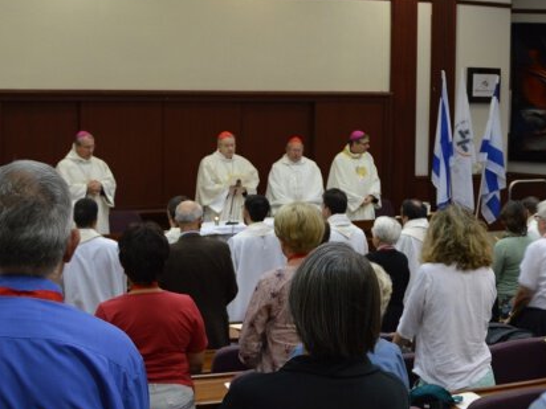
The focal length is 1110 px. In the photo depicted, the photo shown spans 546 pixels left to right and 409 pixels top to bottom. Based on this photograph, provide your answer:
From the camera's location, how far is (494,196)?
1300 cm

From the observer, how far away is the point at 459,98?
1477 centimetres

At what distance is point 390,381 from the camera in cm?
273

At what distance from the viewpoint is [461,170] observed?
42.8ft

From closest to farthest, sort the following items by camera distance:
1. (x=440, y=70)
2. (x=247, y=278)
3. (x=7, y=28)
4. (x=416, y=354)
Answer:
(x=416, y=354) < (x=247, y=278) < (x=7, y=28) < (x=440, y=70)

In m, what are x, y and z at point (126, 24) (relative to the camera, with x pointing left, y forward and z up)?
(1.72, 13.17, 2.13)

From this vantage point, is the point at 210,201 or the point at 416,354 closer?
the point at 416,354

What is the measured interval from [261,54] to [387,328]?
23.0 ft

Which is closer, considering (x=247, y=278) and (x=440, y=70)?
(x=247, y=278)

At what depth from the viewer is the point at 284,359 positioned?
4.40 m

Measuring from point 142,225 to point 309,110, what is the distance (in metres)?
9.74

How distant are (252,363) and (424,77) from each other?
35.8 ft

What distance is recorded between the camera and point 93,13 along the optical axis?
13.0 metres

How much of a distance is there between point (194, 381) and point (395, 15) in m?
10.4

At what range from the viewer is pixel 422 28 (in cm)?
1489

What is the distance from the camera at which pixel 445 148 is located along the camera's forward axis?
42.2 ft

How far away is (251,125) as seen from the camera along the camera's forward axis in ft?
45.9

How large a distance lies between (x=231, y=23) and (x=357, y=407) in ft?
37.6

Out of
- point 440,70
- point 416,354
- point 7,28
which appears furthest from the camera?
point 440,70

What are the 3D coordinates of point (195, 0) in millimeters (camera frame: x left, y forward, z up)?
(938, 13519, 2484)

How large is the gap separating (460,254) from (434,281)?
0.17m

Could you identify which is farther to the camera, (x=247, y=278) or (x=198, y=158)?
(x=198, y=158)

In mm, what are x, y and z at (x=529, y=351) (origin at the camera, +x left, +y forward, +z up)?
(-1236, 5332, -708)
